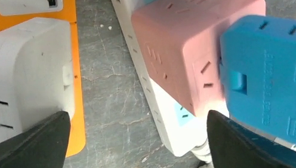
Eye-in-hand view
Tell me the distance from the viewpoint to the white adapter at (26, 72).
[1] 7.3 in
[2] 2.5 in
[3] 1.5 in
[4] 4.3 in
[4] 4.3 in
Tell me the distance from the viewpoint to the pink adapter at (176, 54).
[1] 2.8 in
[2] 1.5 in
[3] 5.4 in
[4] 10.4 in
[3] 5.4 in
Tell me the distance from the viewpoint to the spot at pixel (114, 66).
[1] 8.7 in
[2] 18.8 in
[1] 8.7 in
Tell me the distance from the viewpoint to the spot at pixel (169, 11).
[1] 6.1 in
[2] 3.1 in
[1] 6.1 in
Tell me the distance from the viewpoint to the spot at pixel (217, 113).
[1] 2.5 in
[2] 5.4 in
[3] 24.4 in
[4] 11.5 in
[2] 5.4 in
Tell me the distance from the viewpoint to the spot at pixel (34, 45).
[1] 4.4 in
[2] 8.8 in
[1] 4.4 in
